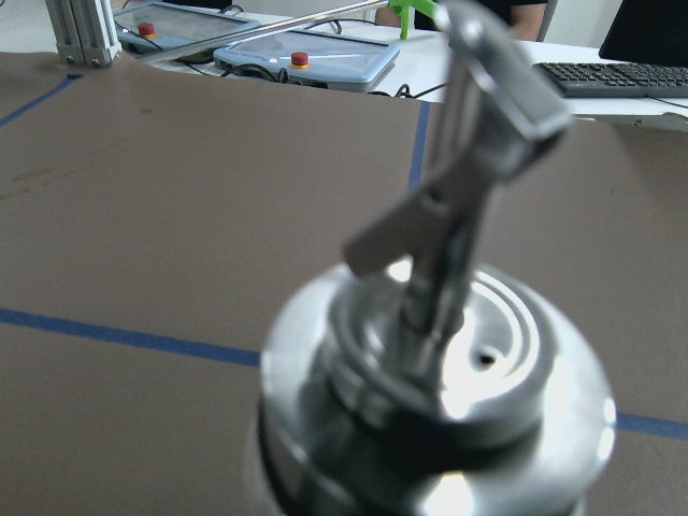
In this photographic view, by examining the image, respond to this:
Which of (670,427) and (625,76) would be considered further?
(625,76)

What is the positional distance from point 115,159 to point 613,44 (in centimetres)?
58.3

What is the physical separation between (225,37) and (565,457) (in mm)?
921

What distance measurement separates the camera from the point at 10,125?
1.557 ft

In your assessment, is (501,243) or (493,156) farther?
(501,243)

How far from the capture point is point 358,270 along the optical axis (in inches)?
6.45

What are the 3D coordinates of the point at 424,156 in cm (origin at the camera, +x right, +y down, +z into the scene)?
(7.5, -9.5, 47.2)

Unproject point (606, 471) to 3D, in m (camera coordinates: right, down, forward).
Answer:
(0.125, 0.103, 0.237)

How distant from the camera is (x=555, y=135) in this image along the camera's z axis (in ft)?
0.377

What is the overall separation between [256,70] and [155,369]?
2.239 ft

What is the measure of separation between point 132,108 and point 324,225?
11.12 inches

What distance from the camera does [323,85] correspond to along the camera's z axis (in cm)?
81.6

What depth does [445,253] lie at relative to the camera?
0.140m

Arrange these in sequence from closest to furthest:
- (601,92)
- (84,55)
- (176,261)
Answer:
(176,261) → (84,55) → (601,92)

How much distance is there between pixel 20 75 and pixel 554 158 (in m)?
0.593

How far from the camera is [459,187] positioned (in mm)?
128

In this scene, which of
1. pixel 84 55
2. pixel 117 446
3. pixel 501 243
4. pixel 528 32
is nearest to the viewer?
pixel 117 446

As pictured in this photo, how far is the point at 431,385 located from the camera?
0.481ft

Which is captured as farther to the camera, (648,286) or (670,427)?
(648,286)

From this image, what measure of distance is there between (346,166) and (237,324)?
20.8 centimetres

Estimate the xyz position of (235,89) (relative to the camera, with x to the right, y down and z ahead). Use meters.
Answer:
(-0.126, -0.192, 0.572)

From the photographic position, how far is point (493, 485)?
145 millimetres

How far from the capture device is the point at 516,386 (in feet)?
0.482
